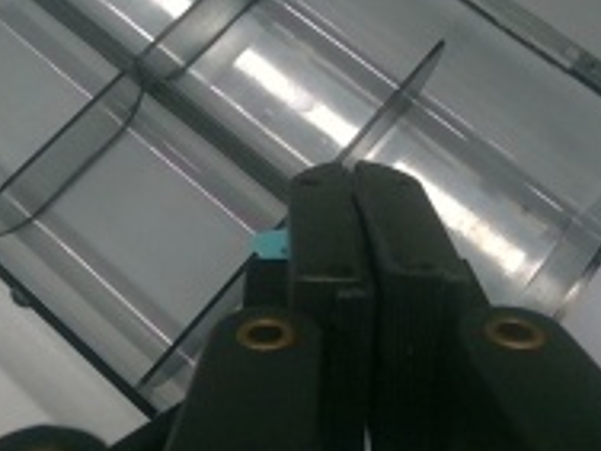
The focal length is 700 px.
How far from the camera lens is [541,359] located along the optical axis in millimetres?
69

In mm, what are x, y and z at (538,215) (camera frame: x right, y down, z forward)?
(67, -3, 199)

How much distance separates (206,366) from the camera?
6.7 cm

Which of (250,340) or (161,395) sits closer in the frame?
(250,340)

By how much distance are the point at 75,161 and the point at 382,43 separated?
97 mm

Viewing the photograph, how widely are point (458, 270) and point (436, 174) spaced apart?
12.4 centimetres

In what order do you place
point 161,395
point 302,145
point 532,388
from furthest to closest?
point 302,145
point 161,395
point 532,388

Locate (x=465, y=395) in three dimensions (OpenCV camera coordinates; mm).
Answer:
(16, 17, 71)

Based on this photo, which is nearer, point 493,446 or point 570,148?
point 493,446

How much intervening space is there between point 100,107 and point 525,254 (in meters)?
0.12

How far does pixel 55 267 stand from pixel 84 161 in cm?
3.0

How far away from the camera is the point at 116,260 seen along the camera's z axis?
0.617ft

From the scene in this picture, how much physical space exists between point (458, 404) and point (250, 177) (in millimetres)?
130

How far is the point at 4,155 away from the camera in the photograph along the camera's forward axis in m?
0.20

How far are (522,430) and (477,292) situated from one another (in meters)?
0.02

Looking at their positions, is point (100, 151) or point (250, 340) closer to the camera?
point (250, 340)

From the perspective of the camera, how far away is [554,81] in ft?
0.68

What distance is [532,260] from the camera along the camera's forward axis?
7.70 inches

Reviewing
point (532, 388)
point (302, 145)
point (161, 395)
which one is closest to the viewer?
point (532, 388)

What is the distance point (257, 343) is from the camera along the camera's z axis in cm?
7.2

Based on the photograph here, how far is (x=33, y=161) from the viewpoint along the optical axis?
0.17m

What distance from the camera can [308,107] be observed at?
0.664 ft

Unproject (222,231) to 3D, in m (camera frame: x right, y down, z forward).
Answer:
(-0.022, 0.002, 0.192)
